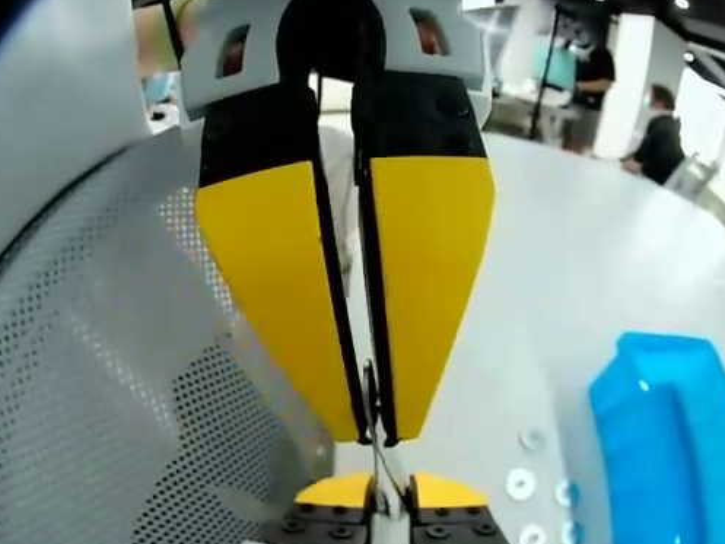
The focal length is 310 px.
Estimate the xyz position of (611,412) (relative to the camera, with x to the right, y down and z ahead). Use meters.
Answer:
(0.147, 0.077, 0.124)

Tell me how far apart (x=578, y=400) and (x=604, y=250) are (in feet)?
0.72

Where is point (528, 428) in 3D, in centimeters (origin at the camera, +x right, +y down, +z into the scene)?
(9.6, 8.8, 14.4)

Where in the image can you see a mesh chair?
(97, 430)

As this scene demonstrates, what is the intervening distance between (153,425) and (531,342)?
9.52 inches

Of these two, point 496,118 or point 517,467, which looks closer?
point 517,467

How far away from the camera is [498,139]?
1.871ft

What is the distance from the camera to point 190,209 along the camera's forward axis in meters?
0.16

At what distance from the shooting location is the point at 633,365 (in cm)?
11.4

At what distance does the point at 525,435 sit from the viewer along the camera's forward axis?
0.14m

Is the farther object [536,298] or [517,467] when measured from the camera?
[536,298]

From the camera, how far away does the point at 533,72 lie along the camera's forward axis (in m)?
1.34

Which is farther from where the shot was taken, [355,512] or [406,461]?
[406,461]

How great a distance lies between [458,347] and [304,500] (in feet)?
0.47

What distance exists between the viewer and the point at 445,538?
0.05 meters

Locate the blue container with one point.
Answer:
(664, 458)

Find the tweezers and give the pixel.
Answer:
[382, 461]

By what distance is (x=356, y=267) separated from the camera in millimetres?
251

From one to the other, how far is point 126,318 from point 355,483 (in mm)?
130

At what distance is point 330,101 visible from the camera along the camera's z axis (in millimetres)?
3333
